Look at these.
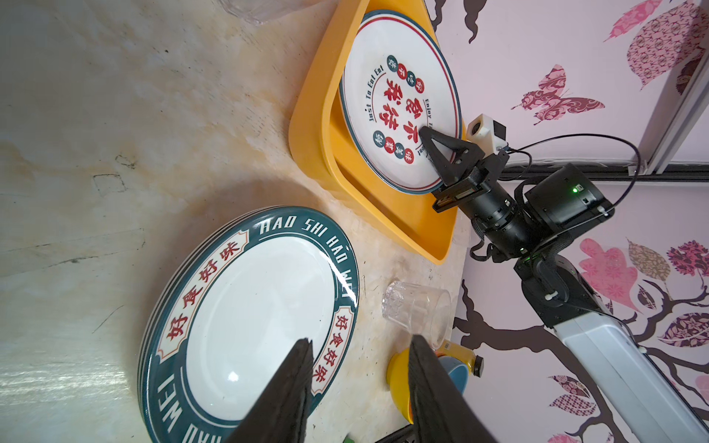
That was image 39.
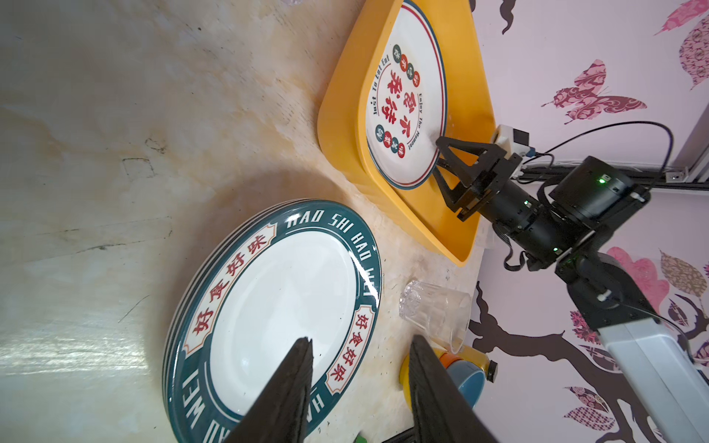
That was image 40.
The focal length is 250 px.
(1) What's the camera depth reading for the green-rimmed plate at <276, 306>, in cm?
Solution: 21.3
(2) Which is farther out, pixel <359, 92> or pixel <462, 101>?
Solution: pixel <462, 101>
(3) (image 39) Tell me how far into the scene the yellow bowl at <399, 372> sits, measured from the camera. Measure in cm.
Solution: 41.8
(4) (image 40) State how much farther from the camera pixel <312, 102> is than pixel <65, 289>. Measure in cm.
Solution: 9.9
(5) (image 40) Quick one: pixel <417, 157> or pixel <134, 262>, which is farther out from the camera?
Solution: pixel <417, 157>
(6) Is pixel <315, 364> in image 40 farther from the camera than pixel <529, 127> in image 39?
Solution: No
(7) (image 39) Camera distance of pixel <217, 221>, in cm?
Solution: 20.1
